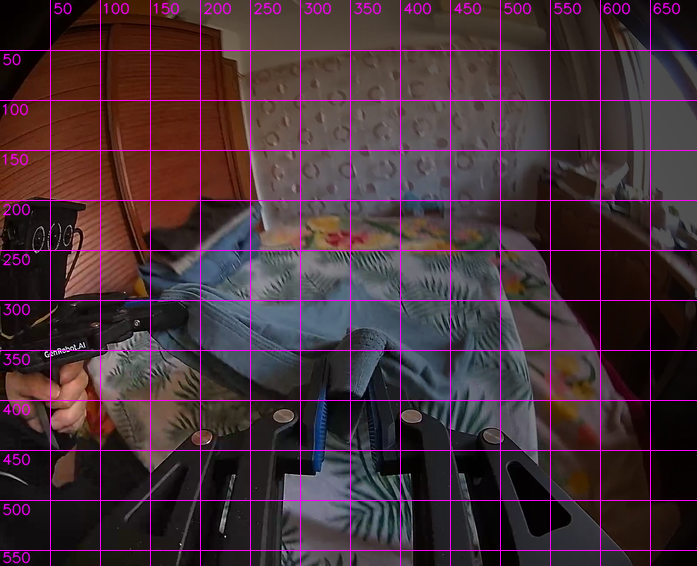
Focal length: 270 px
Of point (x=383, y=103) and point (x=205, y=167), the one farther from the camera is point (x=383, y=103).
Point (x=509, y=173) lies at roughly 5.7 ft from the camera.
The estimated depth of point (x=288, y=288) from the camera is 1.5 ft.
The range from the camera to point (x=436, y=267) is 1.4 ft.
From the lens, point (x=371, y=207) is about 7.3 ft away.
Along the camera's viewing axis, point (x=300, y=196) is 7.7 ft out.
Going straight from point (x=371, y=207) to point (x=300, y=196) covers 2.2 ft.
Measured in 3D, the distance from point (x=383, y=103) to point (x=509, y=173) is 3.8 ft.
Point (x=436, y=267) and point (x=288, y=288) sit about 0.8 ft from each other.
